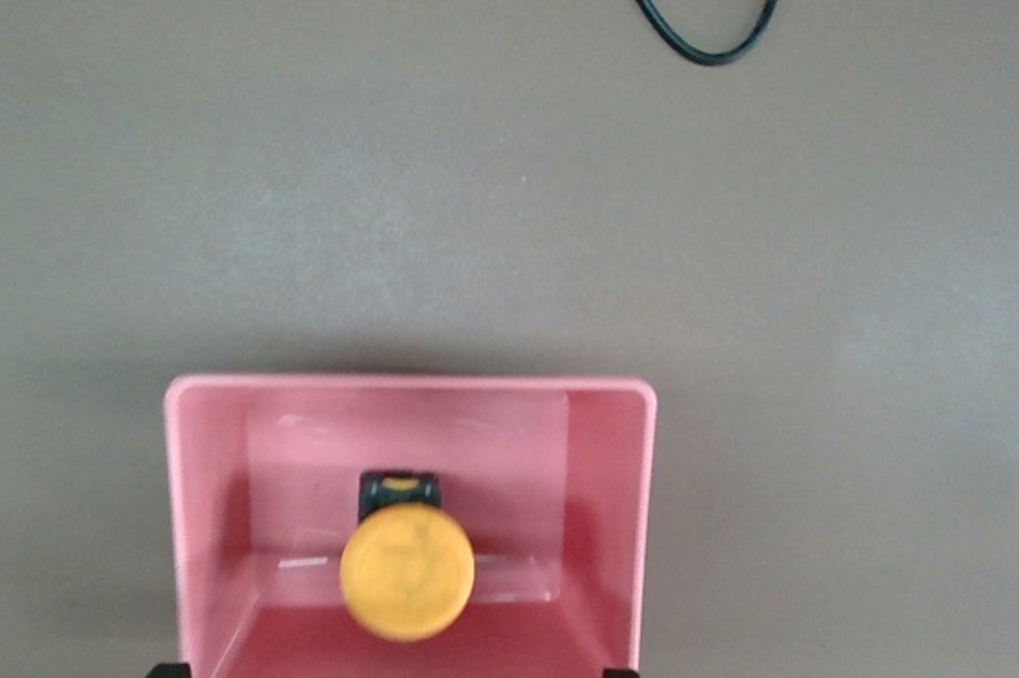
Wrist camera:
**Question:** Compute the depth of the yellow button at (406, 560) in camera coordinates. [centimeters] Roughly is fine. Digits only.
**Answer:** 20

**Question:** Teleop here, how wide is the yellow button at (406, 560) so I can set the jaws, in centimeters? Roughly is fine. Digits only.
**Answer:** 4

